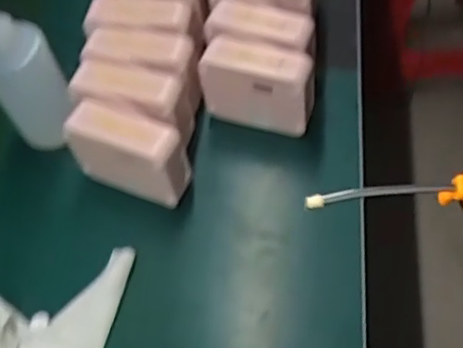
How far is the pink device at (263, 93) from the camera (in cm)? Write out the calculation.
Endpoints: (198, 71), (313, 97)
Actual size: about 14.3 cm
Size in the image = sqrt((313 - 198)^2 + (97 - 71)^2) = 118 px
Focal length: about 630 px
Distance = focal length * actual size / size in the image = 630 * 14.3 / 118 = 76.3 cm
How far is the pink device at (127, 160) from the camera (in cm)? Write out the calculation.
Endpoints: (64, 127), (191, 175)
Actual size: about 15.3 cm
Size in the image = sqrt((191 - 64)^2 + (175 - 127)^2) = 136 px
Distance = focal length * actual size / size in the image = 630 * 15.3 / 136 = 70.9 cm
